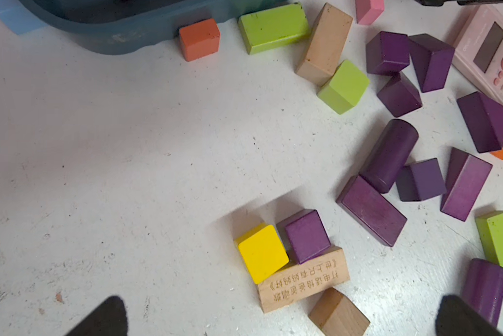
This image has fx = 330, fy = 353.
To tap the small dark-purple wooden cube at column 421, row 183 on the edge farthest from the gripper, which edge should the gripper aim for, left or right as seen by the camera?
Right.
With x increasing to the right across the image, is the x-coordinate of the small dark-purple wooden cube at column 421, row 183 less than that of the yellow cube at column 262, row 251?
No.
